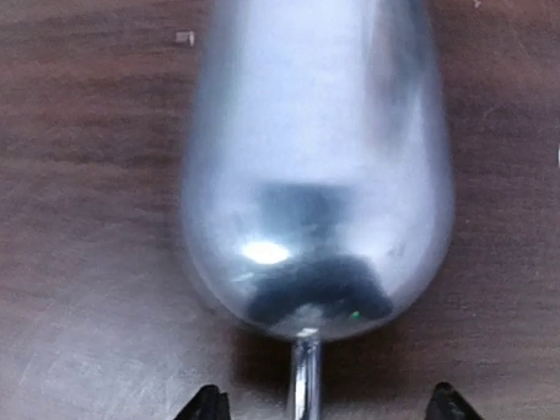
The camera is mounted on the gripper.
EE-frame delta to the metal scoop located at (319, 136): left by 0.002 m / up by 0.064 m / forward by 0.010 m
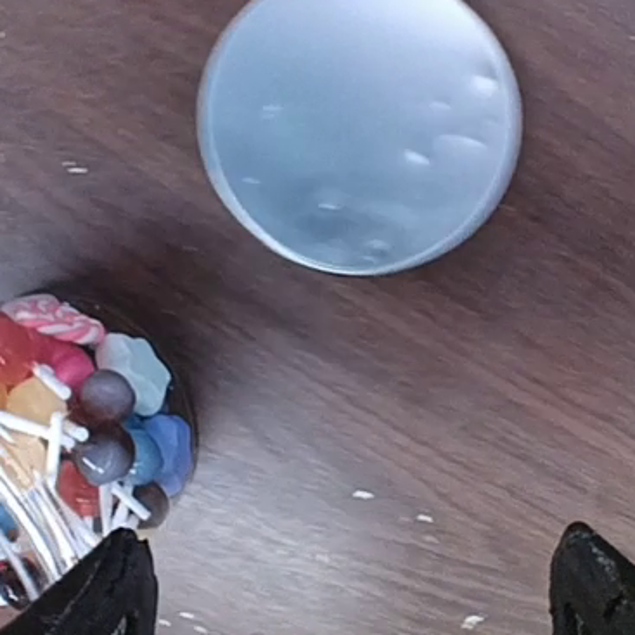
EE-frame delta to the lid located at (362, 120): right by 0.004 m / up by 0.057 m / forward by 0.090 m
